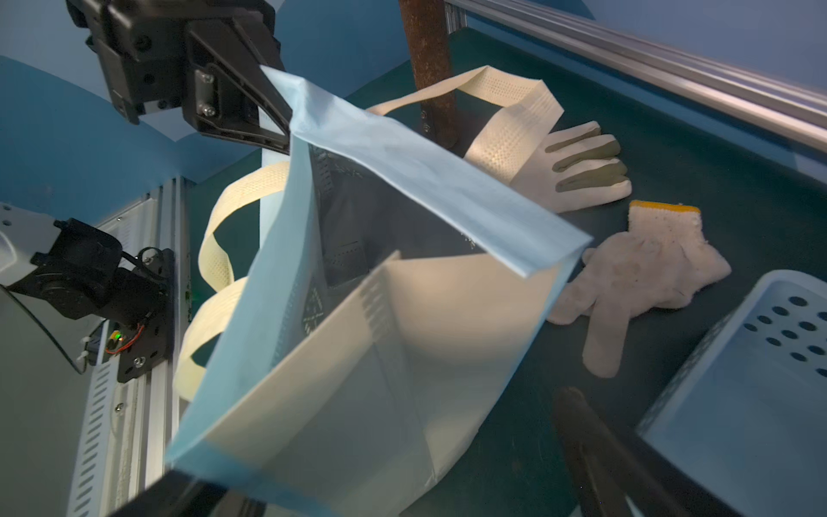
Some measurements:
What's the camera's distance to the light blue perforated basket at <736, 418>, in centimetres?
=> 23.2 cm.
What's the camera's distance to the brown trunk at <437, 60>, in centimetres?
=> 36.9 cm.
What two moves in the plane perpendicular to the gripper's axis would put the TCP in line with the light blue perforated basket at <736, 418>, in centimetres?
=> Right: 25.6 cm / down: 13.4 cm.
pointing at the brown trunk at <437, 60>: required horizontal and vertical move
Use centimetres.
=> Right: 2.7 cm / up: 11.6 cm.
